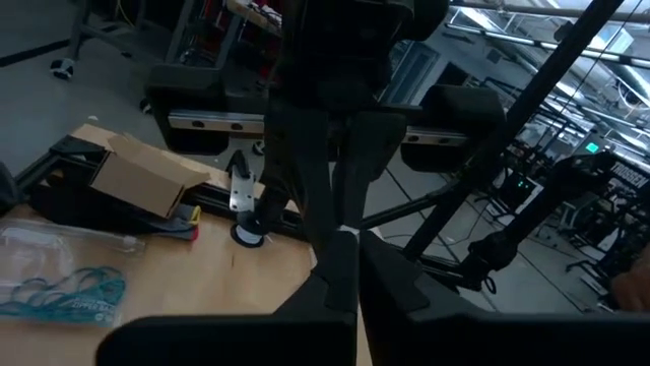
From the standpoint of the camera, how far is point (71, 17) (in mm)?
3378

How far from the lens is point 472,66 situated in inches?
197.74

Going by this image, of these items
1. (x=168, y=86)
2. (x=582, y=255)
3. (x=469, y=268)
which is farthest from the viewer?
(x=582, y=255)

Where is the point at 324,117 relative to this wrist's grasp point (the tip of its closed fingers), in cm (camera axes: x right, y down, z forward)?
(-1.1, -5.2, 5.1)

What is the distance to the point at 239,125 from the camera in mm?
179

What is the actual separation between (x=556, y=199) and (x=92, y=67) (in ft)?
10.68

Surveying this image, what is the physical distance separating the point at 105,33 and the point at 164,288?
9.468ft

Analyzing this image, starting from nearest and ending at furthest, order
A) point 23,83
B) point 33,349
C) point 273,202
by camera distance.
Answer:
point 33,349, point 273,202, point 23,83

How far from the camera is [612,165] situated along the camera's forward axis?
2.180 ft

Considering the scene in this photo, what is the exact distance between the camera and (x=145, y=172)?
0.44 metres

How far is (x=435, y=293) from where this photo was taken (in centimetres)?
6.5

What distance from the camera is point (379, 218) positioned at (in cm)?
72.1

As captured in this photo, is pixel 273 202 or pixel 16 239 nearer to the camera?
pixel 16 239

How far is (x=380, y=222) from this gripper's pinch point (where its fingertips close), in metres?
0.63

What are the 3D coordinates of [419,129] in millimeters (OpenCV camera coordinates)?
(54, -33, 192)

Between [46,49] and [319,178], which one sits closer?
[319,178]

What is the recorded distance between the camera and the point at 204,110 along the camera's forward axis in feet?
0.57

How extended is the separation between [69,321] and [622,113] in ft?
19.28

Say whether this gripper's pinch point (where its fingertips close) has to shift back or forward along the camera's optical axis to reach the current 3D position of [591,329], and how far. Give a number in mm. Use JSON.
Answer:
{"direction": "back", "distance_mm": 74}

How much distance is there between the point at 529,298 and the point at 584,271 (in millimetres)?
2155

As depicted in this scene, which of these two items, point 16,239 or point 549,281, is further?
point 549,281

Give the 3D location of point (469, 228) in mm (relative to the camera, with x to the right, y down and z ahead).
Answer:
(1716, 509, 3945)

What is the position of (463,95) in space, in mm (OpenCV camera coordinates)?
(75, -50, 181)

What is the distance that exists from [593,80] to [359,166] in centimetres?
567.0

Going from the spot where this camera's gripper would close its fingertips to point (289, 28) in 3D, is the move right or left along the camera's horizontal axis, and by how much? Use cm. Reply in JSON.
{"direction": "left", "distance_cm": 2.9}

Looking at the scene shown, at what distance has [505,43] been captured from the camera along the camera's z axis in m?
4.83

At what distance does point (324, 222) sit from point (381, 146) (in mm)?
49
